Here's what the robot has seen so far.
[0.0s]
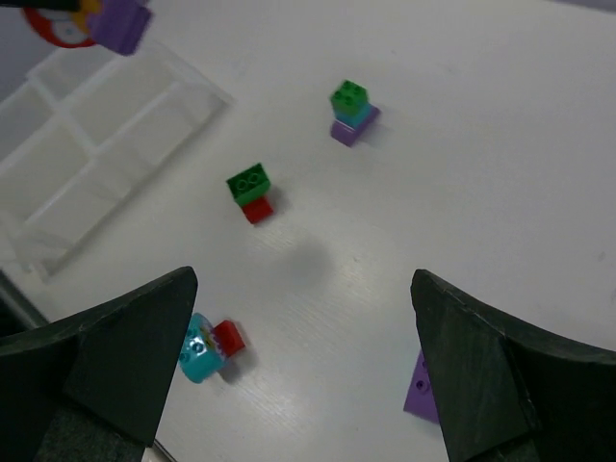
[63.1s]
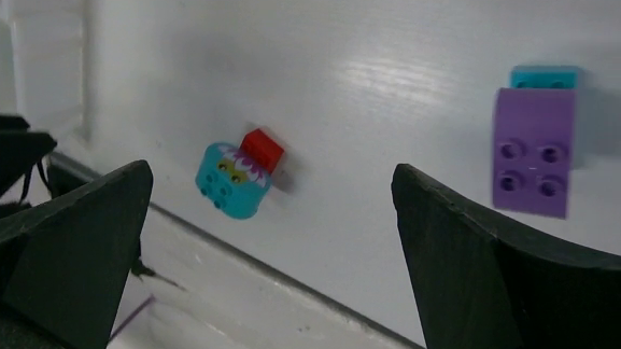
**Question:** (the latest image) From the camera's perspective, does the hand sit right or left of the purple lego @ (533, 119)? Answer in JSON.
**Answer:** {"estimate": "left"}

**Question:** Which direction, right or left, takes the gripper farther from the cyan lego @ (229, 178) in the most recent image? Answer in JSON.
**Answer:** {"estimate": "right"}

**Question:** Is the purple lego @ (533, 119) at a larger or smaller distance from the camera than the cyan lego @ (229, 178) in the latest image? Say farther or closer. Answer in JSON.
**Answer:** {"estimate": "closer"}

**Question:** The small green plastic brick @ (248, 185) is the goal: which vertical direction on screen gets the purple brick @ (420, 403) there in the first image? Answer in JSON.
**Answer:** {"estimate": "up"}

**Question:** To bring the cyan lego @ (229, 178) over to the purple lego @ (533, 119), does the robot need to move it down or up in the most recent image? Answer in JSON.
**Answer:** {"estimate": "up"}

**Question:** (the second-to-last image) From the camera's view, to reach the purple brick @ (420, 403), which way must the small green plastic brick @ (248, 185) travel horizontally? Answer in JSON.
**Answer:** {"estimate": "right"}

